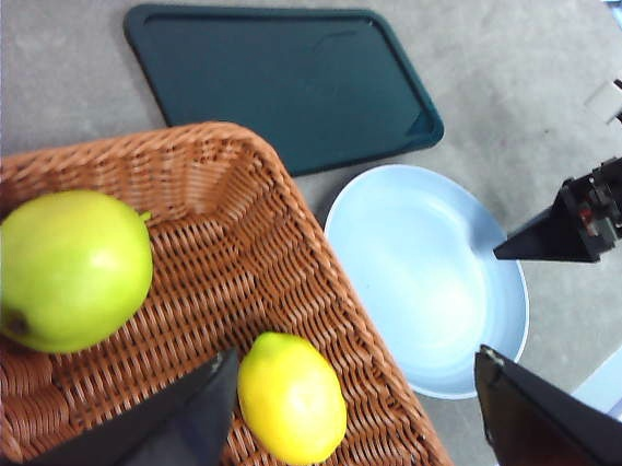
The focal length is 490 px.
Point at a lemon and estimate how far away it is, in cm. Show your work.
Pixel: (290, 397)
Edges: (246, 355), (338, 447)
Apparent span = sqrt((338 - 246)^2 + (447 - 355)^2) = 130 px
Real span: about 7.2 cm
Depth = focal length * real span / apparent span = 490 * 7.2 / 130 = 27.1 cm
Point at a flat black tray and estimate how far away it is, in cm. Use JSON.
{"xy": [285, 82], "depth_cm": 44.0}
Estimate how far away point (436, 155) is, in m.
0.50
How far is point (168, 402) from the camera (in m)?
0.10
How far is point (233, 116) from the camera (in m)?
0.40
